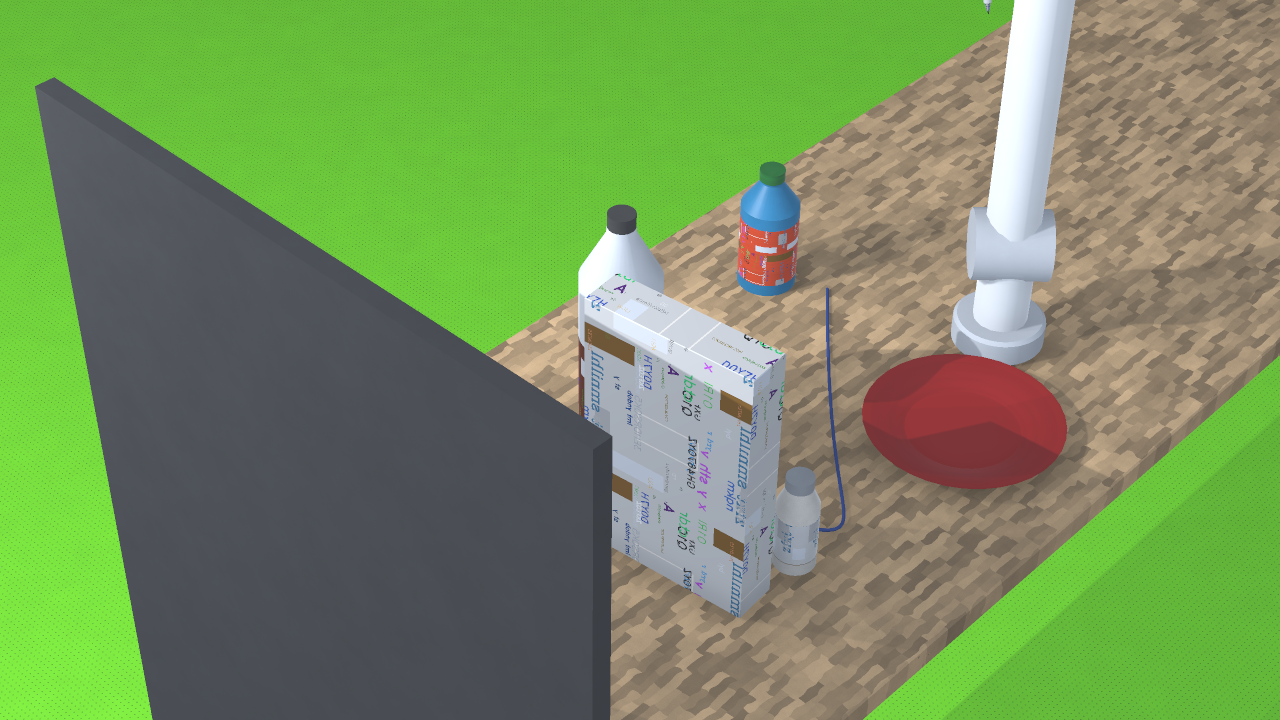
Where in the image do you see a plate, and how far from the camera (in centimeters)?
[964, 421], 250.2 centimeters

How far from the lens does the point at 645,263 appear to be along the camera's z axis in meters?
2.292

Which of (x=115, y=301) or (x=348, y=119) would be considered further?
(x=348, y=119)

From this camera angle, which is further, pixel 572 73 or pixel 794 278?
pixel 572 73

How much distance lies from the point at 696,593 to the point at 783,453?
236 mm

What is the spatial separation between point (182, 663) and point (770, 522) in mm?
621

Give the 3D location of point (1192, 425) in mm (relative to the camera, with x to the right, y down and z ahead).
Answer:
(617, 73, 2533)

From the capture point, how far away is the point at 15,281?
413.5 cm

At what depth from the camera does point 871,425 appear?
97.45 inches

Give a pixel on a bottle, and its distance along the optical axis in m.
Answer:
(768, 234), 2.617 m

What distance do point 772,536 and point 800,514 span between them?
0.038 m

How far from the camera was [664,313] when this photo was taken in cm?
214.8

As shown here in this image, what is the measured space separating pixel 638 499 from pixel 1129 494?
1.675 metres

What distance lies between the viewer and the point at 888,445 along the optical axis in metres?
2.454

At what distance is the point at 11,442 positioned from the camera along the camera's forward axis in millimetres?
3800

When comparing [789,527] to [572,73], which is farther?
[572,73]

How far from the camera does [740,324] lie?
263.3 cm

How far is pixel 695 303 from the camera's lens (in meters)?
2.662

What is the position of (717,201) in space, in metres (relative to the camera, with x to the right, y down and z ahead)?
(0.149, -0.304, 4.356)
